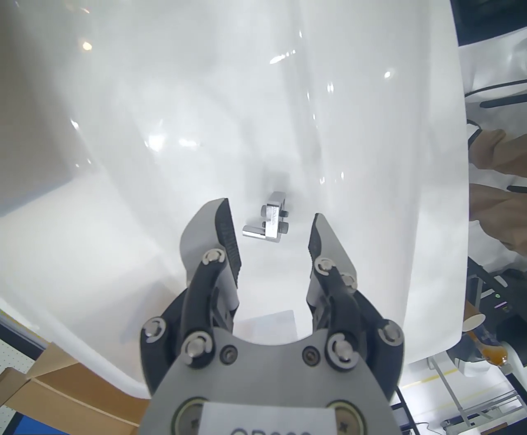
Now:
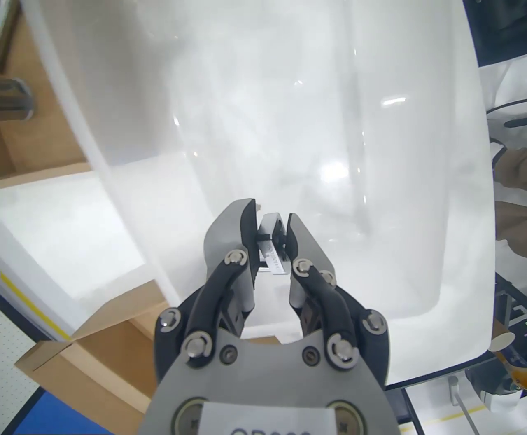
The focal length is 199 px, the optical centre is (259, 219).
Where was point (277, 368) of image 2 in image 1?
on the gripper
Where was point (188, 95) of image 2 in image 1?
[97, 104]
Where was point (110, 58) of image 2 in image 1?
out of view
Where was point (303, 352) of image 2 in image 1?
on the gripper
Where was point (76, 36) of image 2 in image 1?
out of view
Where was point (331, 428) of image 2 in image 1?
on the gripper
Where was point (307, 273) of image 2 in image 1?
on the gripper
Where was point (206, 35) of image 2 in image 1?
[107, 24]
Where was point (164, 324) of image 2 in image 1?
on the gripper
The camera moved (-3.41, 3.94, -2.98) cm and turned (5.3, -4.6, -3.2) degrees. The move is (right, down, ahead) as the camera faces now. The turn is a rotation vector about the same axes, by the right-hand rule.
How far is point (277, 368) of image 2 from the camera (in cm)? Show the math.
Match in image 1: it moves with the camera, so can't triangulate
Depth by eye ≈ 5.7 cm
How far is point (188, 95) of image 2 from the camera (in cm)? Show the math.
Match in image 1: (97, 104)
Lens distortion: too large to triangulate
Depth by eye ≈ 17.7 cm
